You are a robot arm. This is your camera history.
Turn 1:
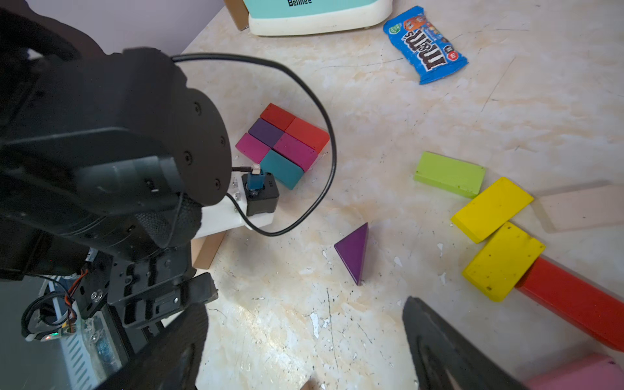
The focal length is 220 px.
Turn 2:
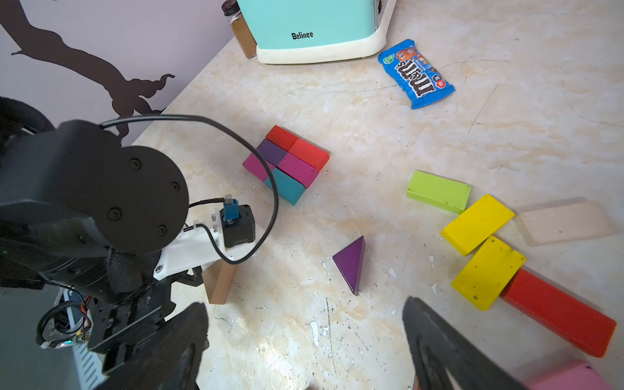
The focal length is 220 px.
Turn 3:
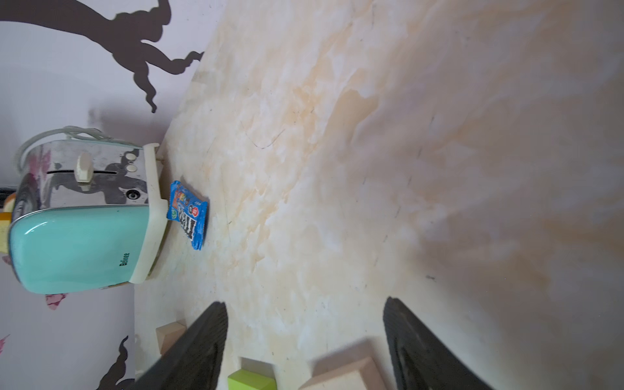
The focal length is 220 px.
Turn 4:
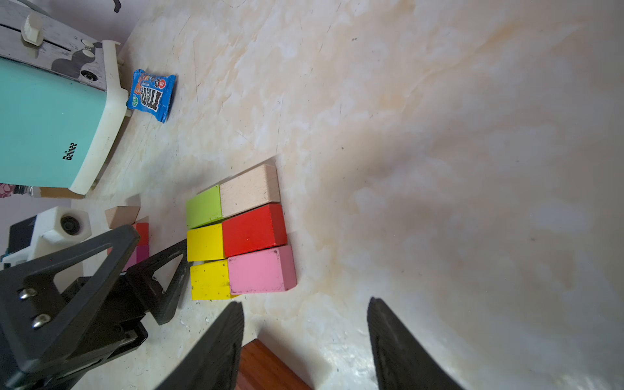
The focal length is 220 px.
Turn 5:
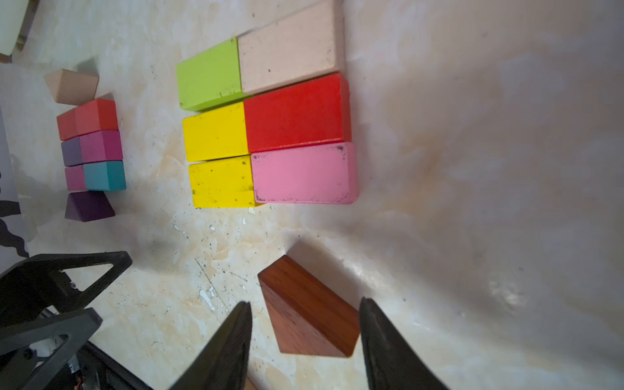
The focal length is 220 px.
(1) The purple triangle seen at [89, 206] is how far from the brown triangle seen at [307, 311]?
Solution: About 283 mm
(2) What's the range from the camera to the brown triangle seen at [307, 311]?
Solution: About 115 mm
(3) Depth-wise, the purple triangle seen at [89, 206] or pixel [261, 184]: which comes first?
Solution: Pixel [261, 184]
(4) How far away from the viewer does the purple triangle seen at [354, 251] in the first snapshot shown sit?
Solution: About 217 mm
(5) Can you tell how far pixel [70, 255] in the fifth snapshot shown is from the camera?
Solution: About 214 mm
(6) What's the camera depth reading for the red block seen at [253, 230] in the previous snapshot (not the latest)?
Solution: About 179 mm
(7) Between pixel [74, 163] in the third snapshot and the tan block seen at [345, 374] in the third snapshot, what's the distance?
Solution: About 472 mm
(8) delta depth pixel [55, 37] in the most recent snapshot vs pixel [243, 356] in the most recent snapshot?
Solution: About 206 mm
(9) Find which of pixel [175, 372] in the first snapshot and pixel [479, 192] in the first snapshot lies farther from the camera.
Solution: Pixel [479, 192] in the first snapshot
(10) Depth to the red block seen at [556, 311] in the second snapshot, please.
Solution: About 181 mm
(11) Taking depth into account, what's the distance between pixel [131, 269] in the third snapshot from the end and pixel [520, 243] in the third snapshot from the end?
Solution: About 594 mm
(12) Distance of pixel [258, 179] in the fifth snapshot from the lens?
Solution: About 135 mm
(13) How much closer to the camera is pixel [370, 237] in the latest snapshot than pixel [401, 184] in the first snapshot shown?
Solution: 136 mm
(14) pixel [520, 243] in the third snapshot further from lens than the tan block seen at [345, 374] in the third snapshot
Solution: No
